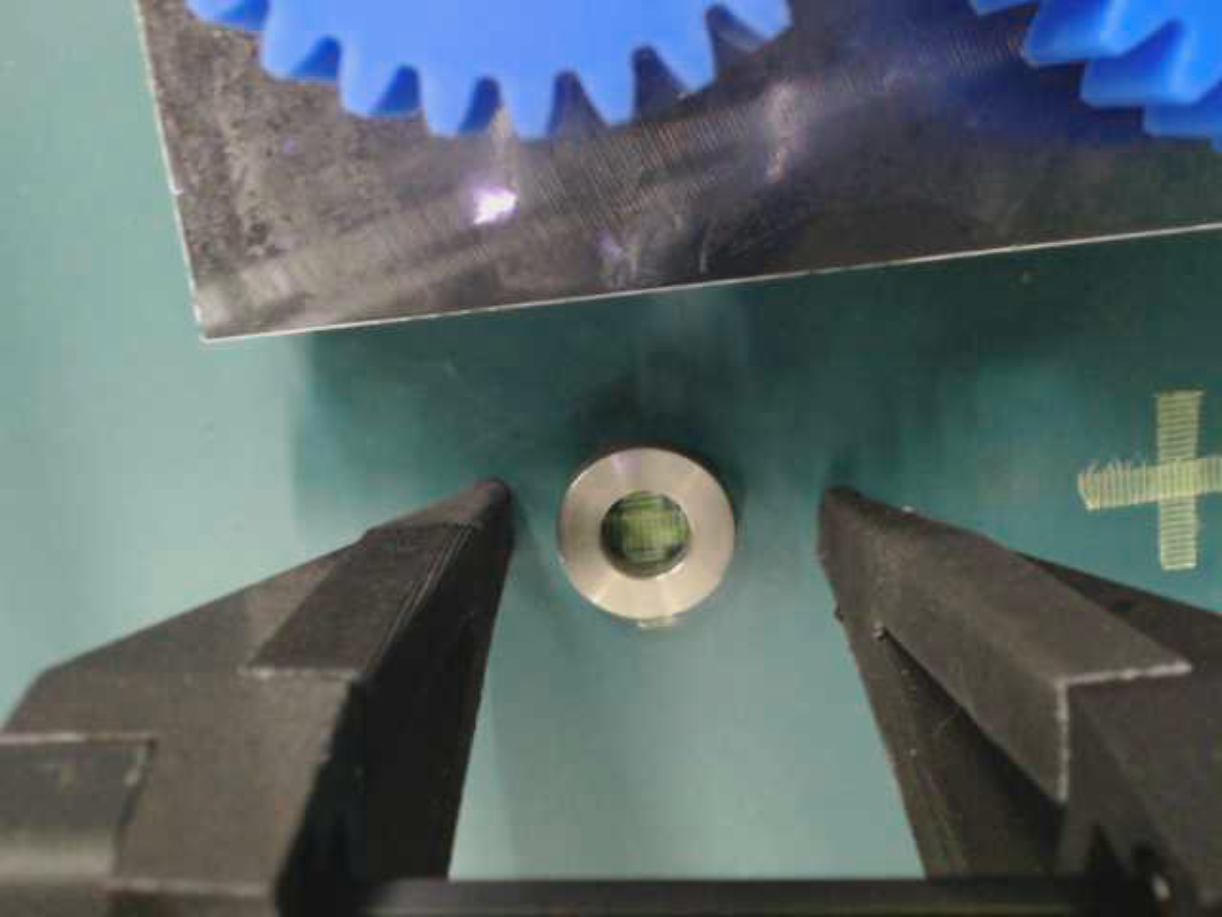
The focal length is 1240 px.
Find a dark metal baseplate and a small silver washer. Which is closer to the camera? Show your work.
Dark metal baseplate: at (573, 209), depth ≈ 13.4 cm
Small silver washer: at (648, 533), depth ≈ 16.8 cm
Comparison: 13.4 < 16.8
Answer: dark metal baseplate
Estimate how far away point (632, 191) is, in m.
0.133
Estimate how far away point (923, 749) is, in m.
0.124
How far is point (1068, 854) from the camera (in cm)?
9.3
